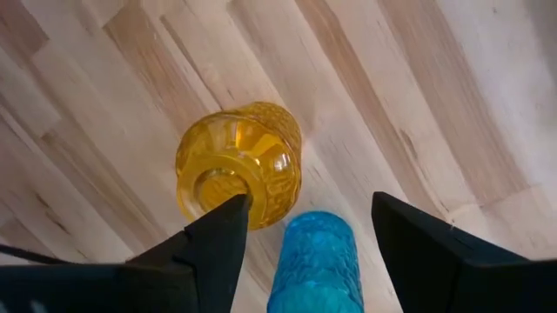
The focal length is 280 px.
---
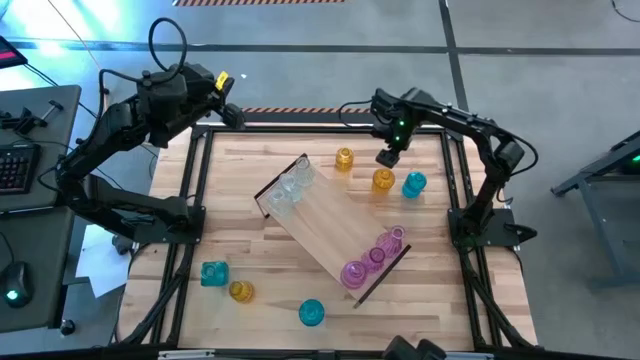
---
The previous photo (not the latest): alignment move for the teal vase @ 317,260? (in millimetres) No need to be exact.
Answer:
11 millimetres to the right, 76 millimetres down
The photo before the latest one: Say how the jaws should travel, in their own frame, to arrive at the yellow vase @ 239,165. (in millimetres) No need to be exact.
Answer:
31 millimetres to the left, 6 millimetres up, 25 millimetres forward
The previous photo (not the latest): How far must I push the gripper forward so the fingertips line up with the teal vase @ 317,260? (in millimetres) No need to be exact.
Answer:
57 millimetres
